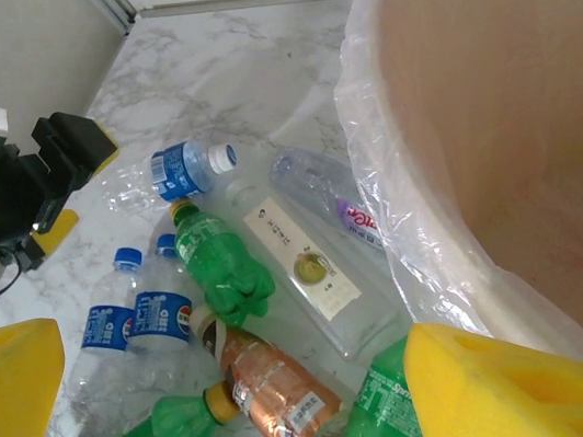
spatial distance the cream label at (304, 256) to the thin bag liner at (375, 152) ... 26 cm.
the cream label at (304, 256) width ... 3 cm.
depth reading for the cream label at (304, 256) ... 36 cm.
